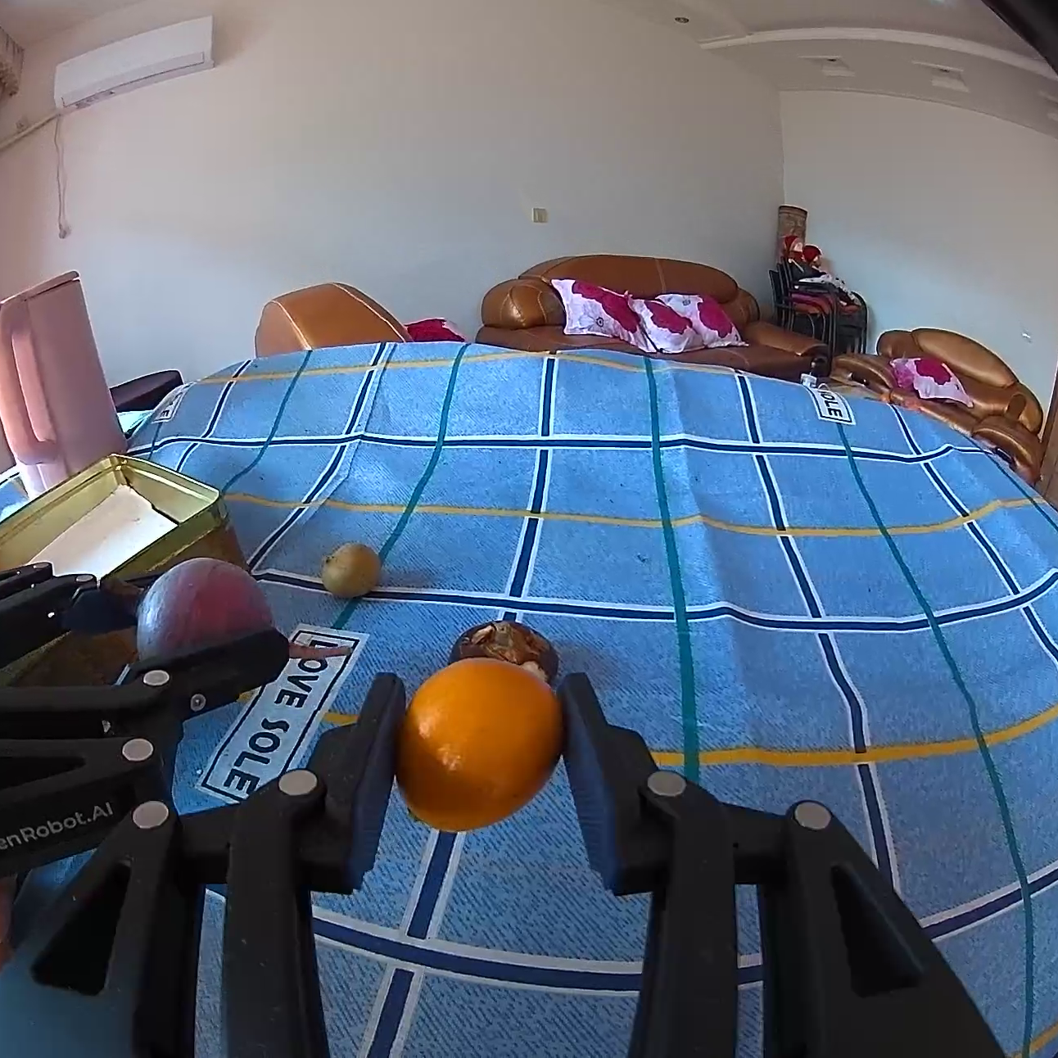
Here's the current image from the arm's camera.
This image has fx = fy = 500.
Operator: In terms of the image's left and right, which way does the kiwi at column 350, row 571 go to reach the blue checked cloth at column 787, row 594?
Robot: right
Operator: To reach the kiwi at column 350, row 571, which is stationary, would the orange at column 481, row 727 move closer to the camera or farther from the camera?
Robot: farther
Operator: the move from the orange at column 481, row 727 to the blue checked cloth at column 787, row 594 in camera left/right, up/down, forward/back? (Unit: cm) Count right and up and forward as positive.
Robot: (15.8, 1.4, 12.8)
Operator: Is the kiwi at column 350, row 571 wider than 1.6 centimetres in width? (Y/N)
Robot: Y.
